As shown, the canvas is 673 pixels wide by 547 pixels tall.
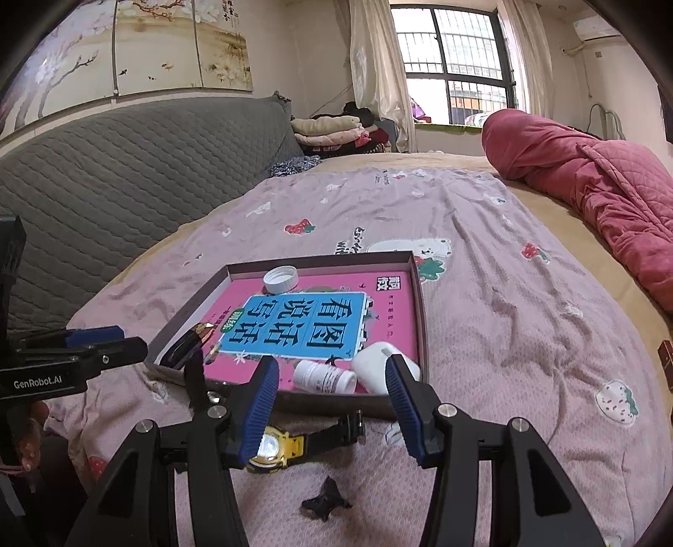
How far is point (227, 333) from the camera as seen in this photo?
30.0 cm

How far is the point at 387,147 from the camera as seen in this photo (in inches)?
82.07

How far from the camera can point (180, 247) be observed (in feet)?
1.939

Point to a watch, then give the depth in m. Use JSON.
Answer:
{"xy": [290, 444], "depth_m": 0.182}

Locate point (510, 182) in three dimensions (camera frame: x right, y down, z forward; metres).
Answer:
(0.682, -0.436, 0.762)

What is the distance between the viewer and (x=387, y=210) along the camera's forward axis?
0.567m

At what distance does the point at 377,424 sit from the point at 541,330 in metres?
0.206

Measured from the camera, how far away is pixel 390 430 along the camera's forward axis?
168mm

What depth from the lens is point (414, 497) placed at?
0.127 meters

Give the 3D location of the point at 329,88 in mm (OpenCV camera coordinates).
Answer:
(-54, -2206, 2120)

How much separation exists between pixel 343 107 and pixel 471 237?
264.4 cm

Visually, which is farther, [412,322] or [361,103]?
[361,103]

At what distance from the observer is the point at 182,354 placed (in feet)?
0.843

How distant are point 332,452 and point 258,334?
0.164 m

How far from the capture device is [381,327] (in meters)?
0.268

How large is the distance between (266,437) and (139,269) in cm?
59.2

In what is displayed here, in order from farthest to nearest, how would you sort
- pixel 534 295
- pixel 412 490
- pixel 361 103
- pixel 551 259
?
pixel 361 103
pixel 551 259
pixel 534 295
pixel 412 490

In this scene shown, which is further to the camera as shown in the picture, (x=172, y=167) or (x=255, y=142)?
(x=255, y=142)
